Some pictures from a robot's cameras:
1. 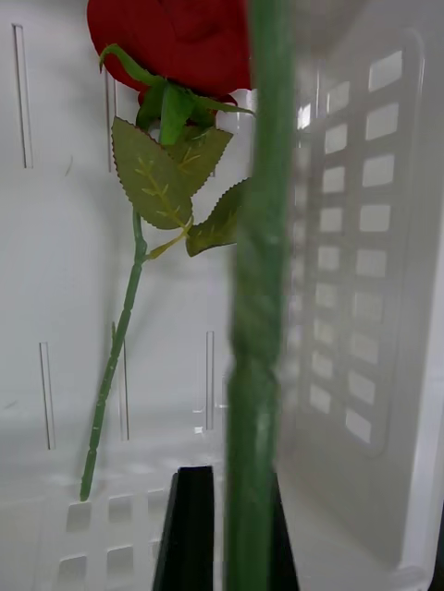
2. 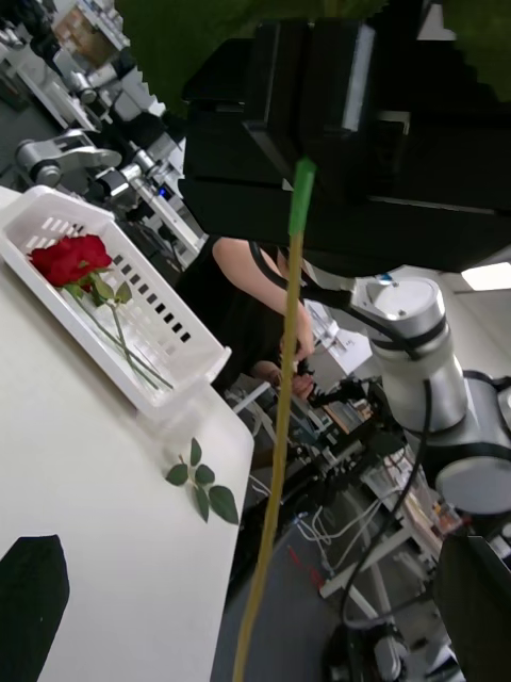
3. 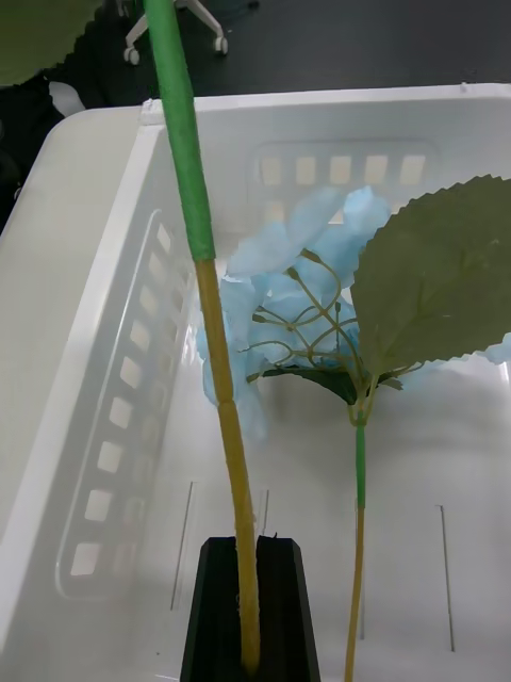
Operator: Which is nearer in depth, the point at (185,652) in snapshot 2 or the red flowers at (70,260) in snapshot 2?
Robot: the point at (185,652) in snapshot 2
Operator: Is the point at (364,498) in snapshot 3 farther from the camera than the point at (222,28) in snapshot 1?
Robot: yes
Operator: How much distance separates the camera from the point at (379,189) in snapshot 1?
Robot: around 0.190 metres
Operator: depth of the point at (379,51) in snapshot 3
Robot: around 1.675 metres
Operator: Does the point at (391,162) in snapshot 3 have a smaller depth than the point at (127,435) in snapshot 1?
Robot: no
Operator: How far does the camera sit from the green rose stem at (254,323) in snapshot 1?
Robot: around 0.245 metres
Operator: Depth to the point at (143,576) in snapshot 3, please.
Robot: around 0.260 metres
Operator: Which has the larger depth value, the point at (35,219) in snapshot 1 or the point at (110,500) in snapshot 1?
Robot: the point at (110,500) in snapshot 1
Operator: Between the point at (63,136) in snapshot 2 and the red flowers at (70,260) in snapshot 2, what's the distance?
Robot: around 1.702 metres
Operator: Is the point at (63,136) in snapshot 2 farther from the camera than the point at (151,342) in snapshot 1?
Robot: yes
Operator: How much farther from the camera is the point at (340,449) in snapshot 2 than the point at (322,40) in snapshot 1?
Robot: 0.824 metres
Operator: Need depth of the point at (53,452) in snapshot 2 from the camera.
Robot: around 0.414 metres
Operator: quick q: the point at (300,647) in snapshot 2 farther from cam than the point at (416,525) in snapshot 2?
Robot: no
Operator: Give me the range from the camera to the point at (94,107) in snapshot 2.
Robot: around 2.070 metres
